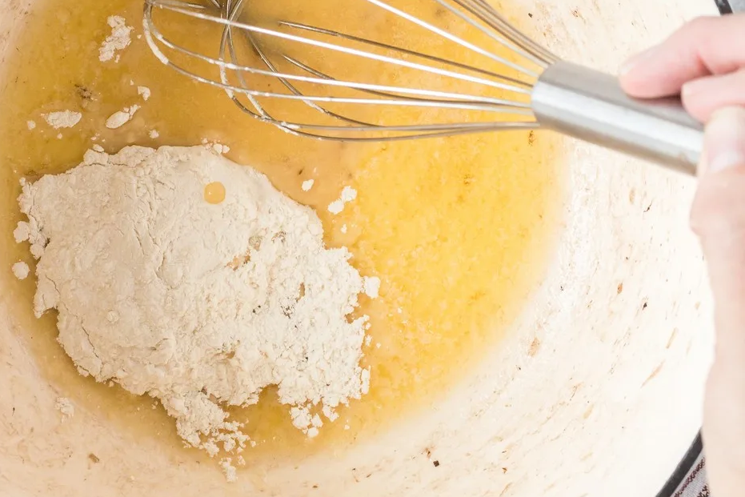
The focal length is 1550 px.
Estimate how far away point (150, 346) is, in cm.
48.0
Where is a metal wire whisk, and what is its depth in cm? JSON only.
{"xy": [377, 46], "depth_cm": 47.2}
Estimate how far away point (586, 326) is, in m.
0.466
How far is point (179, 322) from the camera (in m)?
0.481
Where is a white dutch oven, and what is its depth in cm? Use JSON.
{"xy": [391, 494], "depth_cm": 46.9}
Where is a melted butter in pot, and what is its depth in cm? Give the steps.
Position in the image: (394, 213)
Opposite edges: (35, 10), (510, 316)
Span in the image = sqrt((510 - 35)^2 + (316 - 10)^2) = 565 px
Physical span ≈ 17.6 cm
Depth = focal length * physical span / span in the image = 1550 * 17.6 / 565 = 48.3 cm
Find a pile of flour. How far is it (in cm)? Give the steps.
Position in the image: (197, 287)
Opposite edges: (24, 190), (366, 386)
Span in the image = sqrt((366 - 24)^2 + (386 - 190)^2) = 394 px
Physical span ≈ 12.2 cm
Depth = focal length * physical span / span in the image = 1550 * 12.2 / 394 = 48.0 cm
